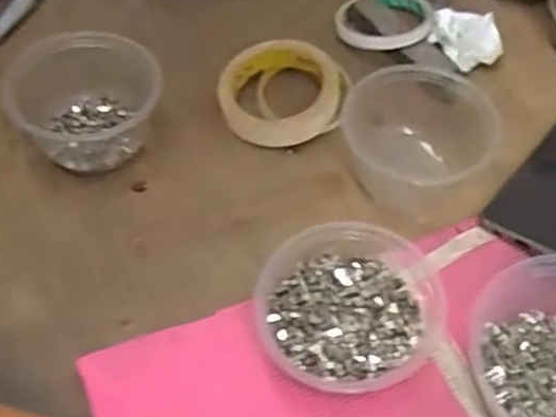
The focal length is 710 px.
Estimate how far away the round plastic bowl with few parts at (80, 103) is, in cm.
55.9
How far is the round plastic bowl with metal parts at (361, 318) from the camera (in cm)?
46.1
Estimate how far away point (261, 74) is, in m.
0.576
